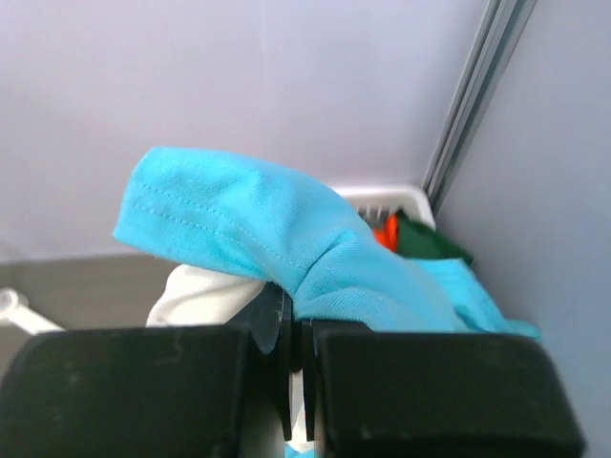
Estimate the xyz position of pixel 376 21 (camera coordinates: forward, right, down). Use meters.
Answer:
(0.389, 0.073, -0.218)

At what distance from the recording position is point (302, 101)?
466 millimetres

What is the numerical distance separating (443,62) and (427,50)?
2.9 cm

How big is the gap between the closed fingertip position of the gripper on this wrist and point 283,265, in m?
0.039

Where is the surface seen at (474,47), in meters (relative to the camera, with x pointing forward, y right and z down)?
(0.417, 0.189, -0.204)

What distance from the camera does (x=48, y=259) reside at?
0.720 meters

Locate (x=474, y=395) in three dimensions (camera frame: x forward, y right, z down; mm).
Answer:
(31, 14, 14)

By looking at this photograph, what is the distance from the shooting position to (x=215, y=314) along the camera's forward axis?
0.430ft

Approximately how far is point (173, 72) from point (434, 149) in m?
0.373

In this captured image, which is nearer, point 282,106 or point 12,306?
point 282,106

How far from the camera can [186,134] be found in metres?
0.493

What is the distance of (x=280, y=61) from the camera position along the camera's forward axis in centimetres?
41.8

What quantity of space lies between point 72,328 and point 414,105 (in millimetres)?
661

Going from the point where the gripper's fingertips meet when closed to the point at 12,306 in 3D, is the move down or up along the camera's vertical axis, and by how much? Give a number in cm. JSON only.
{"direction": "down", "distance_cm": 11.7}

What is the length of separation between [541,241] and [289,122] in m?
0.326

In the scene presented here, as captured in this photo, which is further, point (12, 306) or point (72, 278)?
point (72, 278)

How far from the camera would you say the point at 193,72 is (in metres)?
0.420

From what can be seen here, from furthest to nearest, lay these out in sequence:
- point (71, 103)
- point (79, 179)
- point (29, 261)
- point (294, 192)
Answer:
point (29, 261) > point (79, 179) > point (71, 103) > point (294, 192)

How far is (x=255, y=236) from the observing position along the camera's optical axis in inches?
4.49

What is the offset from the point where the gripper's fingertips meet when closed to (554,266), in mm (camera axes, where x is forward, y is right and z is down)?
(220, 249, 20)

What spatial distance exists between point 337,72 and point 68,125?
1.118 feet

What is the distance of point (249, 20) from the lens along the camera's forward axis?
0.377 metres

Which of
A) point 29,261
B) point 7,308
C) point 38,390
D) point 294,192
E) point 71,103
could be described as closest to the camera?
point 38,390

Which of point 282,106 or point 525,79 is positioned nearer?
point 525,79

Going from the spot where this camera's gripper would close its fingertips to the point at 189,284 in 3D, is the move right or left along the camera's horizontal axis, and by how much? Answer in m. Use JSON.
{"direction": "left", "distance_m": 0.040}

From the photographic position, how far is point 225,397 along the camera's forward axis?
0.033 m

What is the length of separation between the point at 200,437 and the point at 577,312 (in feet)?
1.349
